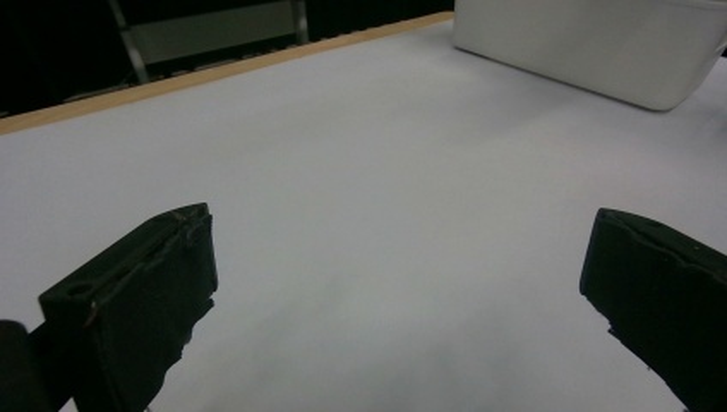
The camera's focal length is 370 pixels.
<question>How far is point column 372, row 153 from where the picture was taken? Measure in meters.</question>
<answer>~0.299 meters</answer>
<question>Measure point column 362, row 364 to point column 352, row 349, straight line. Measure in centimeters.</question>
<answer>~0.9 centimeters</answer>
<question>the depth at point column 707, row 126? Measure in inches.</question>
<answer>~13.1 inches</answer>
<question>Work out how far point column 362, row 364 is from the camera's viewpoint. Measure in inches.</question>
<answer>~6.6 inches</answer>
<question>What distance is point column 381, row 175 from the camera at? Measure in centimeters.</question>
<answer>~27.6 centimeters</answer>
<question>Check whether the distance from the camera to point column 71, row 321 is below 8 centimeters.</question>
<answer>Yes</answer>
